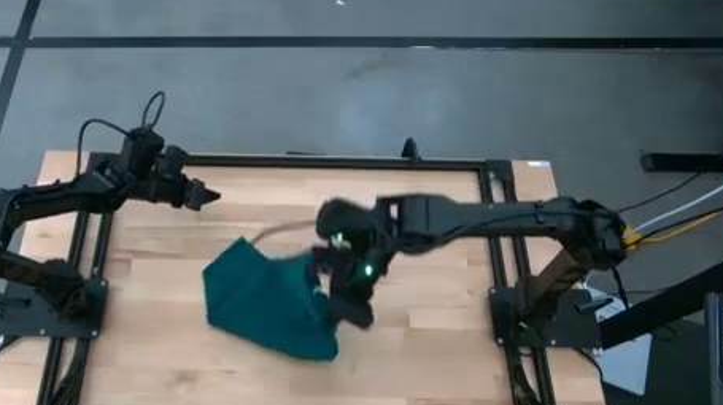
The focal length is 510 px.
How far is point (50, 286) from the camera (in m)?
0.89
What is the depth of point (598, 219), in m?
0.69
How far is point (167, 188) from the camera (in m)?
0.96
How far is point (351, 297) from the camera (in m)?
0.73
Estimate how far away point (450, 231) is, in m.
0.67
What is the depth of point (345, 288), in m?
0.78
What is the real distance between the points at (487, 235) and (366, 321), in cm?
20.3
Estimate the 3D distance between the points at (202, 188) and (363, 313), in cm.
39.5
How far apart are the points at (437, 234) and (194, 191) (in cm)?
45.5
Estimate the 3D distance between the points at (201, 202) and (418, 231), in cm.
42.8
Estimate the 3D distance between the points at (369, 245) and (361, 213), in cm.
6.7
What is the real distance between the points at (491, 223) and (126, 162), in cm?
60.7
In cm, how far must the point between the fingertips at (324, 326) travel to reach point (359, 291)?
10.1
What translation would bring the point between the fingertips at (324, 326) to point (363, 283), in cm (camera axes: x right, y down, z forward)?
5.3, -7.6, -6.7
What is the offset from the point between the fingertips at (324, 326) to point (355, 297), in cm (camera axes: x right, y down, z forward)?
3.7, -5.7, -9.5
